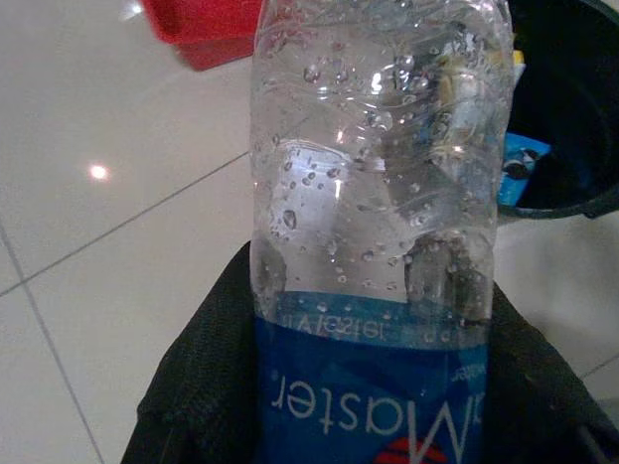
Determine the distance from pixel (171, 206) to pixel (149, 230). In mm, please. 52
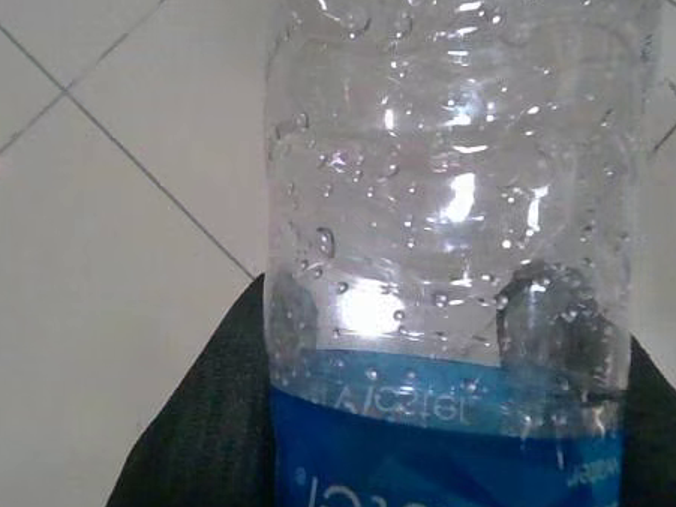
Determine the distance from pixel (349, 432) to pixel (104, 78). In mm, please. 748
